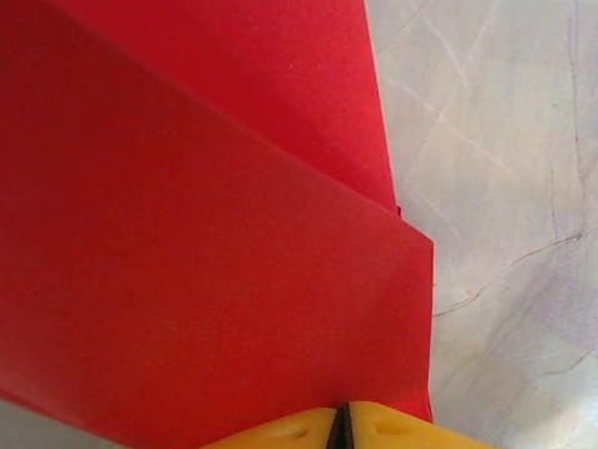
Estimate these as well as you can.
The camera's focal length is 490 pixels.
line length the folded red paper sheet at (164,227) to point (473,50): 53 millimetres
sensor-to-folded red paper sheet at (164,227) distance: 60 millimetres
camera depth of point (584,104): 96 millimetres
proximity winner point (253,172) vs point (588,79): point (253,172)
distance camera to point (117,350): 62 millimetres
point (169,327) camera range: 65 millimetres
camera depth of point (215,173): 61 millimetres
